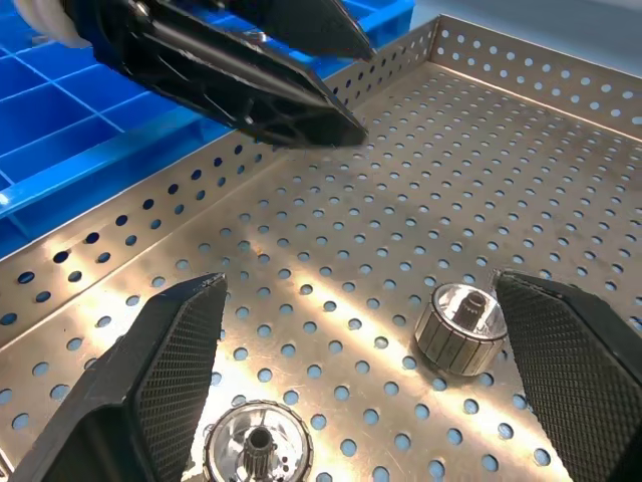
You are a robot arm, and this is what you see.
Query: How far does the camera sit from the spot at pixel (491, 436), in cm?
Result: 17.4 centimeters
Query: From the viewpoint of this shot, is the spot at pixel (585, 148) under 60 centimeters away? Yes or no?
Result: yes
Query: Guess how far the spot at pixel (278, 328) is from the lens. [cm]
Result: 20.5 centimeters
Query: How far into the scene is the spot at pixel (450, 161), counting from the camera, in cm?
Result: 30.4 centimeters
